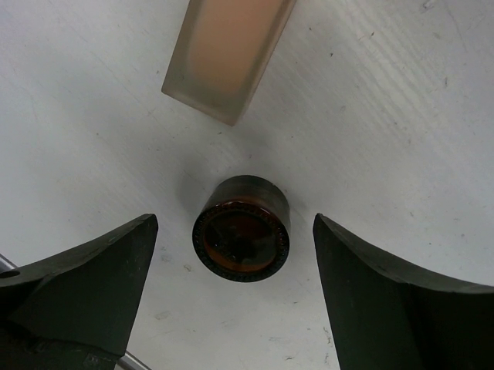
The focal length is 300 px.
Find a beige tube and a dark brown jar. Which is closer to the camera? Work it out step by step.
Beige tube: pixel (228, 54), depth: about 10.6 cm
Dark brown jar: pixel (241, 229), depth: about 13.8 cm
Compare the depths: 10.6 < 13.8
Closer to the camera: beige tube
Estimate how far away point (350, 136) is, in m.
0.143
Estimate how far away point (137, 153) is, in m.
0.164
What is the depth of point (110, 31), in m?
0.139
